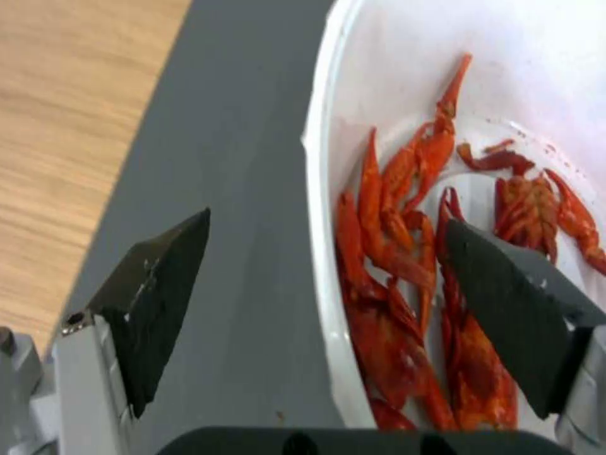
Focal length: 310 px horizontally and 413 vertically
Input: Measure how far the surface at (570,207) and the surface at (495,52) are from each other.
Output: 82 mm
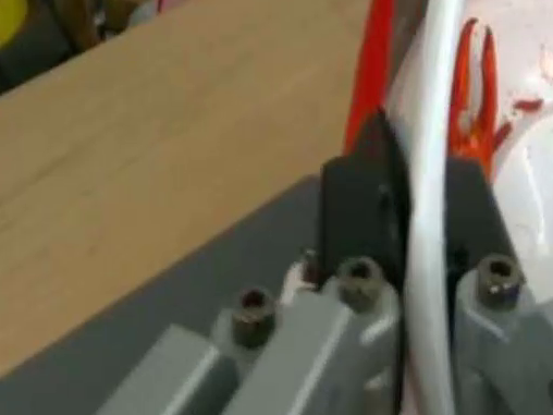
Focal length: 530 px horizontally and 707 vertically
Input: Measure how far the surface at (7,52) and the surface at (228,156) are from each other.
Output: 495 mm
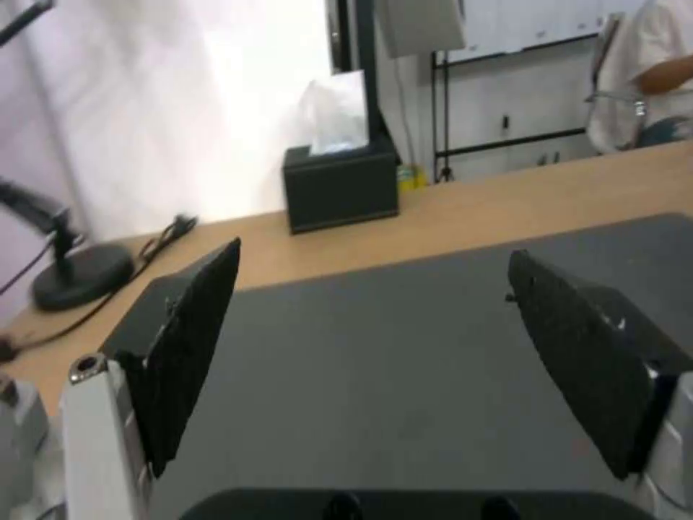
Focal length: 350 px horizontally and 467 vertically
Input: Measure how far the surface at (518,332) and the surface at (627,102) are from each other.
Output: 1959 mm
